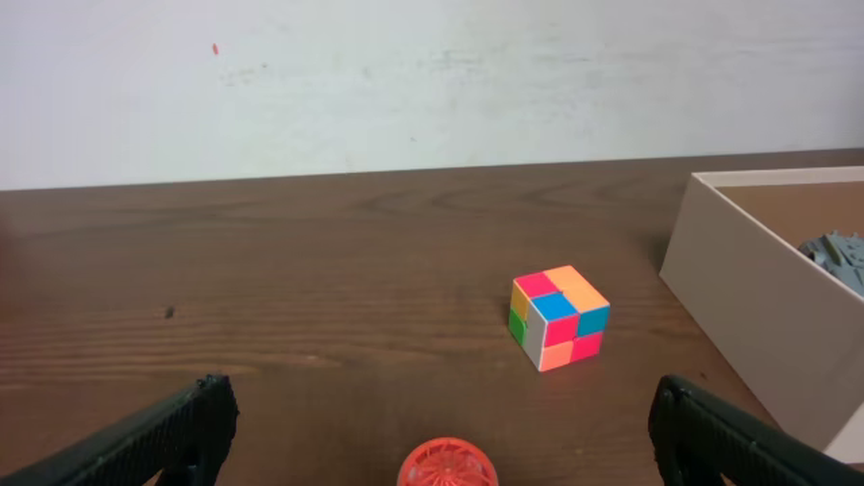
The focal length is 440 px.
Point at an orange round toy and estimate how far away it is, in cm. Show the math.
Position in the image: (446, 463)
Endpoints: (404, 461), (490, 461)
Size in the image = 490 - 404 = 86 px
True size ≈ 4.6 cm
Distance from the camera = focal length * true size / size in the image = 440 * 4.6 / 86 = 23.5 cm
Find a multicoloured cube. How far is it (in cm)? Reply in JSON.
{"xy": [559, 308], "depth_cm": 29.3}
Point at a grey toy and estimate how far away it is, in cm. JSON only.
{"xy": [834, 251], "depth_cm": 30.7}
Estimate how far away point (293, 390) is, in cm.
30.2
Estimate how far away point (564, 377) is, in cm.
30.7
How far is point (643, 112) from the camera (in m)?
0.59
